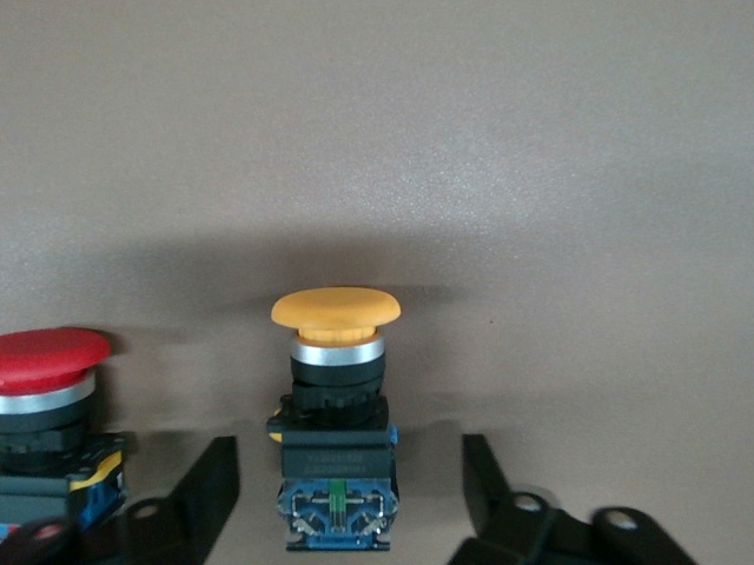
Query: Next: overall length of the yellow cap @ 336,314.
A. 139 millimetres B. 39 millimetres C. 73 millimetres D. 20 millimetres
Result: B.
